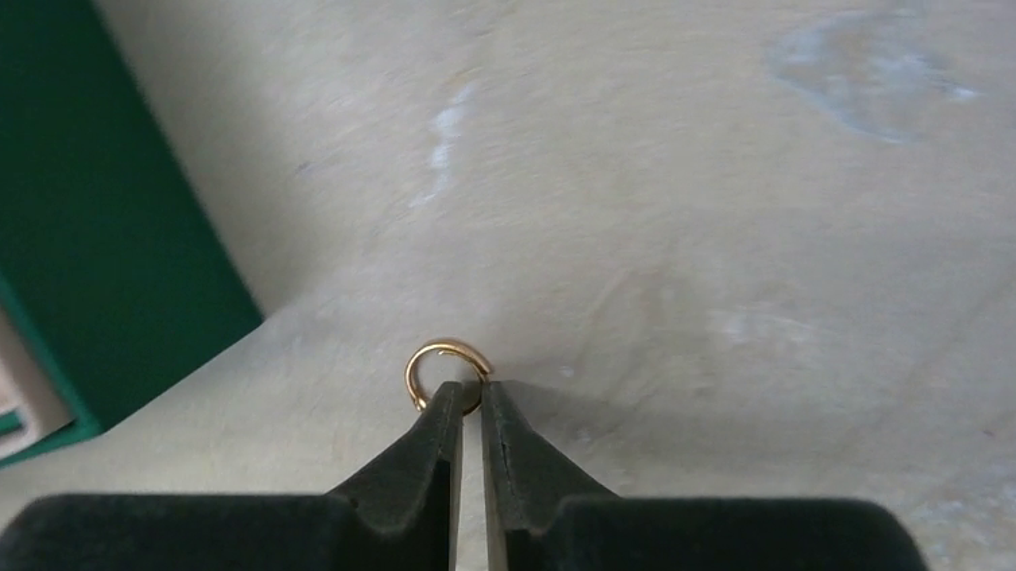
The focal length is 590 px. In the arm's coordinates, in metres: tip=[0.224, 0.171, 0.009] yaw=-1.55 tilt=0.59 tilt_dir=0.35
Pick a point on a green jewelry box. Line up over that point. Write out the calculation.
Green jewelry box: pixel (31, 144)
Going straight down, the gripper lands at: (473, 387)
Error right in the image ≈ -0.077 m
Error up in the image ≈ 0.062 m
Image right, in the arm's axes = (cos(yaw), sin(yaw)) = (cos(-1.55), sin(-1.55)) = (0.021, -1.000)
Image up, in the arm's axes = (-sin(yaw), cos(yaw)) = (1.000, 0.021)
Move = error right × image right + error up × image up = -0.077 × (0.021, -1.000) + 0.062 × (1.000, 0.021) = (0.060, 0.078) m
Goal = tip + move = (0.224, 0.171) + (0.060, 0.078) = (0.284, 0.249) m
Length of the move = √(0.060² + 0.078²) = 0.098 m
Lined up before moving (within 0.02 m)? 0.098 ≥ 0.02, so no
